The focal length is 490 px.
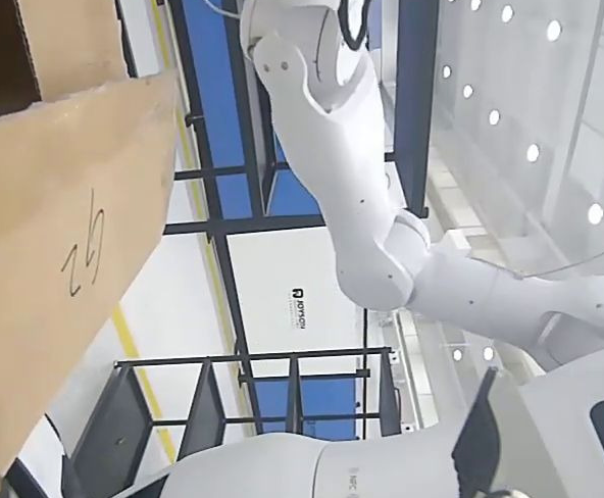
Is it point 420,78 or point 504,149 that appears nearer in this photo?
point 420,78

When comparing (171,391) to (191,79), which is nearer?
(171,391)

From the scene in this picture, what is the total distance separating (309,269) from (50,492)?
283.2 cm

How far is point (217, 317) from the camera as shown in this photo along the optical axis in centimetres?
356.0

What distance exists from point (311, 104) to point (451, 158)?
20.046 feet

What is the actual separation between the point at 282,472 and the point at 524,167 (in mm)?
6075

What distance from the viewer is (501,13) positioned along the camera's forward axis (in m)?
5.980

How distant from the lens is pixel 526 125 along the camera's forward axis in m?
5.856

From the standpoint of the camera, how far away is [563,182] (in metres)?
5.617

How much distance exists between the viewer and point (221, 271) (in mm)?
3535

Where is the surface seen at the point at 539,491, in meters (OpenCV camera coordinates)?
(0.043, 0.043, 0.085)

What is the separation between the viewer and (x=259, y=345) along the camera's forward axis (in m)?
3.844

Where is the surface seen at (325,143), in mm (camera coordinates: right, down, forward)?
(20, -93, 471)

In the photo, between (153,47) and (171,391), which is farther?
(153,47)

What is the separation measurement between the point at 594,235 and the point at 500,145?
149.4 cm

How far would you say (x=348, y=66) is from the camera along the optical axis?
458 millimetres

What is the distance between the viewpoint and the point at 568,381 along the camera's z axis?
1.530 ft

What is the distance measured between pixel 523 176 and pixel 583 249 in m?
1.066

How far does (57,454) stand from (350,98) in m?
0.831

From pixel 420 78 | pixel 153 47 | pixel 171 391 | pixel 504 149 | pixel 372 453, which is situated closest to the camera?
pixel 372 453

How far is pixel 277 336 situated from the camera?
3.806 m

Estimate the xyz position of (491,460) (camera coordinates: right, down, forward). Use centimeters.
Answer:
(3.8, 4.1, 9.3)

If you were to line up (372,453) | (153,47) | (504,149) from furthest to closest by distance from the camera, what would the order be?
(504,149), (153,47), (372,453)
